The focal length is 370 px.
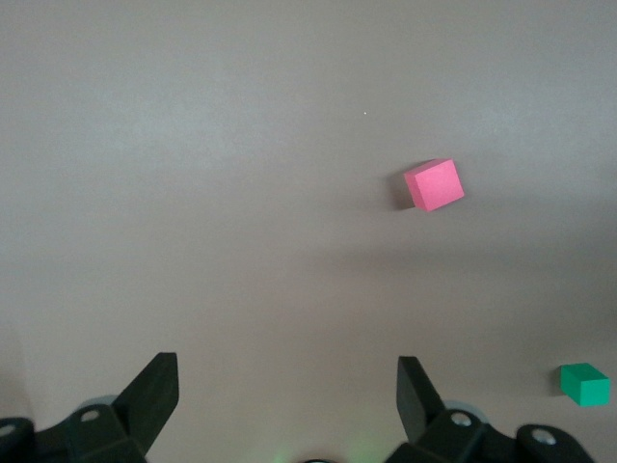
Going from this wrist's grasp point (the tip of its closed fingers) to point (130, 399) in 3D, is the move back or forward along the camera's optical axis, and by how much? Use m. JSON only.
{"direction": "back", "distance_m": 0.049}

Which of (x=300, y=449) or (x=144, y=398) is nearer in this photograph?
(x=144, y=398)

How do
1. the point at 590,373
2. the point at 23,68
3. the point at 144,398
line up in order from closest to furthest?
1. the point at 144,398
2. the point at 23,68
3. the point at 590,373

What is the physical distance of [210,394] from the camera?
67.5cm

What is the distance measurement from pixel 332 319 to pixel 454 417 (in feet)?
1.798

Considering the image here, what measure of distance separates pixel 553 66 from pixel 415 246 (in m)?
0.348

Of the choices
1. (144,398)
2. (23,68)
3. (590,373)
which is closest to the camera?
(144,398)

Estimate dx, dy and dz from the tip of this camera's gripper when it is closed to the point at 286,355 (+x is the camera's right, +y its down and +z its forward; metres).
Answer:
(-0.033, 0.150, 0.497)

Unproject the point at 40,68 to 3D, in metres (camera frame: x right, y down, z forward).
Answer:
(-0.407, -0.250, 0.556)

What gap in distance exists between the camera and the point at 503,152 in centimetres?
59.6

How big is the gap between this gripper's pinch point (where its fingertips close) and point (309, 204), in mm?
457

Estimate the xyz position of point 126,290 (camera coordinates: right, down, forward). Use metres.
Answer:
(-0.314, 0.094, 0.631)

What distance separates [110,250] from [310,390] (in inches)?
16.70

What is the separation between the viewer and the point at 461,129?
23.15 inches

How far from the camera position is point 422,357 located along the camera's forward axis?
66.8cm

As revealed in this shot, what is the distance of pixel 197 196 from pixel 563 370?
719 mm

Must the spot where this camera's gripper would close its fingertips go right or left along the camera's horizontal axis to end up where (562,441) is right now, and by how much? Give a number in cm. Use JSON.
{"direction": "right", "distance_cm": 7.4}

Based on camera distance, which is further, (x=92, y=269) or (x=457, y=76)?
(x=92, y=269)

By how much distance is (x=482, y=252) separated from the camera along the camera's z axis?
63.0cm

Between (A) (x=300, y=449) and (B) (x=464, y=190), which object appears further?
(A) (x=300, y=449)

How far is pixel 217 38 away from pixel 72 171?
1.012 ft

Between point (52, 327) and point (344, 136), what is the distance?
1.951ft

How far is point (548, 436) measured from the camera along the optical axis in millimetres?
97

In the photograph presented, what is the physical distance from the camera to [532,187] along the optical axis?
0.609m

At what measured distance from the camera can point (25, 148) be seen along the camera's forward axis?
579 mm

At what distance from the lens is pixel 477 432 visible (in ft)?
0.329

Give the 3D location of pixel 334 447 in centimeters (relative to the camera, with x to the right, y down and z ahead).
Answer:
(4.3, 40.0, 70.2)
